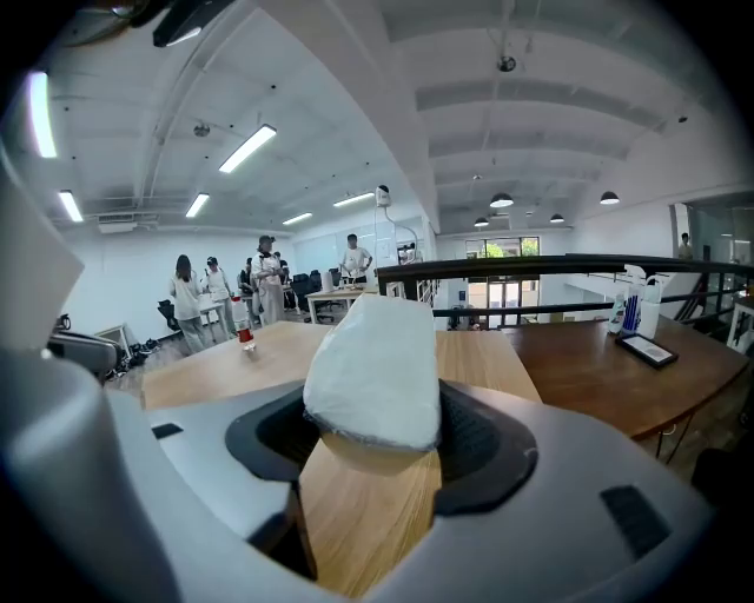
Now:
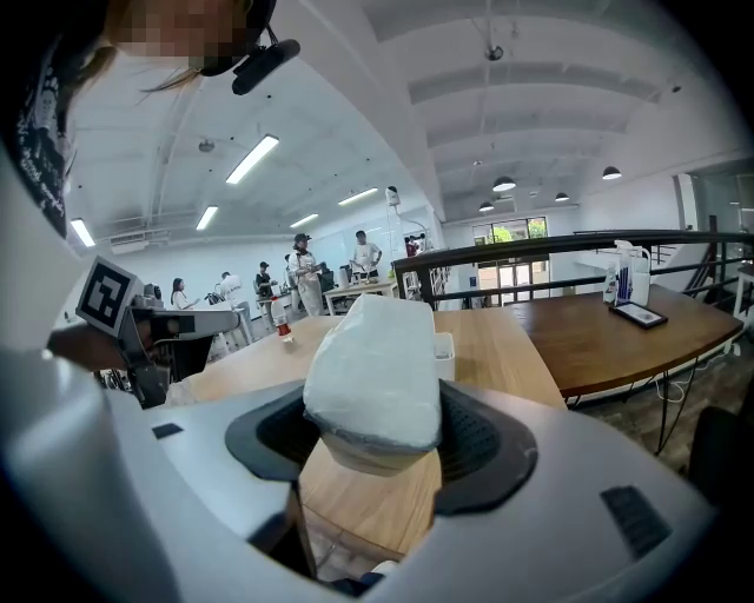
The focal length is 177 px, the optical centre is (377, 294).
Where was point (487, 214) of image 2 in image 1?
[481, 230]
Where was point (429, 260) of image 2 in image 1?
[420, 270]
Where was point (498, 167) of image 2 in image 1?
[497, 184]
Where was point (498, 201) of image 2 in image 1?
[494, 218]
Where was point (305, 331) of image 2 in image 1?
[269, 339]
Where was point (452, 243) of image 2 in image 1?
[445, 255]
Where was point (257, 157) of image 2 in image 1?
[253, 147]
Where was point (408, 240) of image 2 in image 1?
[401, 249]
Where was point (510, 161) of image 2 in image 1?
[510, 179]
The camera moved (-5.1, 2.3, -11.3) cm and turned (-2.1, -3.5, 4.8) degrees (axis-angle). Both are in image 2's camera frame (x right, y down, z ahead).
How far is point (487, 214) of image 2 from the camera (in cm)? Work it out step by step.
In image 1: (481, 230)
Lens distortion: too large to triangulate
Estimated depth ≈ 512.9 cm
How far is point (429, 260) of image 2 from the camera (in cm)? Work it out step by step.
In image 1: (420, 270)
Lens distortion: small
With the camera's turn undone = (420, 270) rotated by (2.1, 3.5, -4.8) degrees = (429, 259)
Disparity in y = 259 - 260 = -1 px, too small to triangulate
Estimated depth ≈ 89.3 cm
